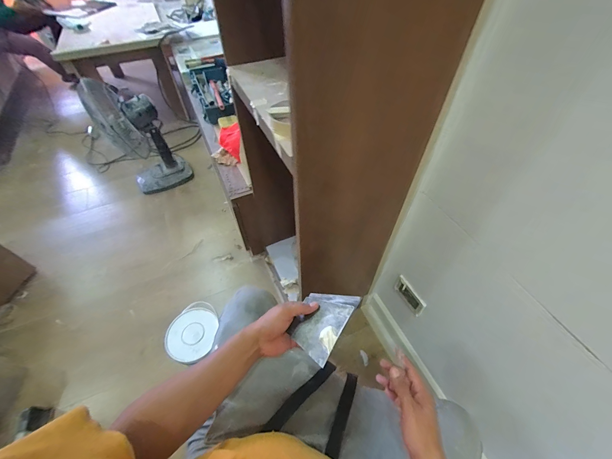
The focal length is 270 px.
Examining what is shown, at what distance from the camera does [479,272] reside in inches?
31.16

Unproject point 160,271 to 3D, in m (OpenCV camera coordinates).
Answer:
(-0.670, 0.192, 1.245)

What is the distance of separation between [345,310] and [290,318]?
0.333 feet

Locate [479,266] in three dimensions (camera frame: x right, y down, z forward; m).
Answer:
(0.505, 0.107, 0.786)

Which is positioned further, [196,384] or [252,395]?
[252,395]

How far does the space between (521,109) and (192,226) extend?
4.514 feet

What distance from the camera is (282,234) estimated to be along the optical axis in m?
1.250

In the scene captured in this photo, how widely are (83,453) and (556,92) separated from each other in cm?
81.3

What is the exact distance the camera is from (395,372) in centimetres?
46.3

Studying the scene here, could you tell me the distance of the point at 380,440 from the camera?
0.520 meters

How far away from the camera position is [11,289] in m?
1.291

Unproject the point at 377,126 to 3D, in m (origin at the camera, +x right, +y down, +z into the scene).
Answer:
(0.118, -0.170, 0.447)

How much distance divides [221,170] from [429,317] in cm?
95.8

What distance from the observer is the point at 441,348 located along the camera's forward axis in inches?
33.57

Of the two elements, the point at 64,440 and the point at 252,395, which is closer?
the point at 64,440

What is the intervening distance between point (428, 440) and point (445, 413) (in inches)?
10.30

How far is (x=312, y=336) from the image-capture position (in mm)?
473

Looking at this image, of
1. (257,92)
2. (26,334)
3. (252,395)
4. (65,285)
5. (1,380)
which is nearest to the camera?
(252,395)

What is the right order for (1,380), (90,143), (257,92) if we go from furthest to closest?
1. (90,143)
2. (1,380)
3. (257,92)

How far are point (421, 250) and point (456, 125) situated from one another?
1.391ft

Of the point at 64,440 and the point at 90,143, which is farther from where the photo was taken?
the point at 90,143

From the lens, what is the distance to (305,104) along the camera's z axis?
371 millimetres

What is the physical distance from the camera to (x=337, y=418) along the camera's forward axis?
52.9cm
